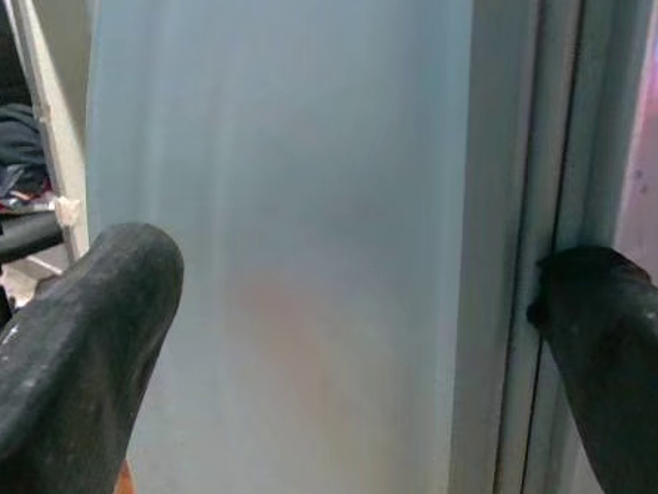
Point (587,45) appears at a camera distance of 8.9cm.
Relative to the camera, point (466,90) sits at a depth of 9.3cm.
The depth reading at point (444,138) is 10.0cm.
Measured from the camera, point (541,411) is 10.9cm away.
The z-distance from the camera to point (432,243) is 10.7cm.
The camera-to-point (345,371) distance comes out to 13.9cm.
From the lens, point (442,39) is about 9.6cm away.
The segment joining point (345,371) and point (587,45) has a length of 8.5cm.
